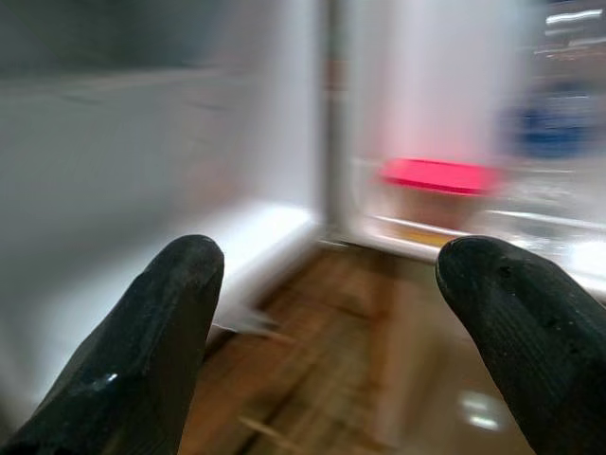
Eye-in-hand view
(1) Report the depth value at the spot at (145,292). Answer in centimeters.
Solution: Roughly 6.9 centimetres
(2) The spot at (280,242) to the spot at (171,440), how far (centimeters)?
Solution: Roughly 35.6 centimetres
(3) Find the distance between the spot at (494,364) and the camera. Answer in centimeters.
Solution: Roughly 7.8 centimetres
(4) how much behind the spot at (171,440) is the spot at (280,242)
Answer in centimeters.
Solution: Roughly 35.5 centimetres
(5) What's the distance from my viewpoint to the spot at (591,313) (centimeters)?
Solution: Roughly 6.2 centimetres
